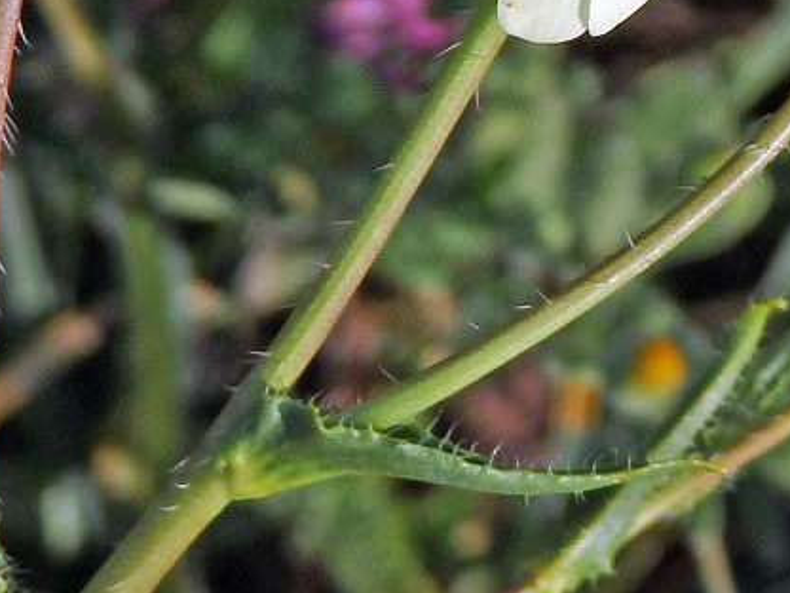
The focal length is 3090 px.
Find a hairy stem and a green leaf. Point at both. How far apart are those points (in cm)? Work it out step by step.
Hairy stem: at (0, 101), depth ≈ 16.2 cm
Green leaf: at (384, 455), depth ≈ 15.2 cm
Offset across the image ≈ 2.7 cm
Depth offset = 16.2 - 15.2 = 1.0 cm
Total distance = sqrt(offset across the image^2 + depth offset^2) = sqrt(2.7^2 + 1.0^2) = 2.9 cm
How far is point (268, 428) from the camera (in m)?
0.156
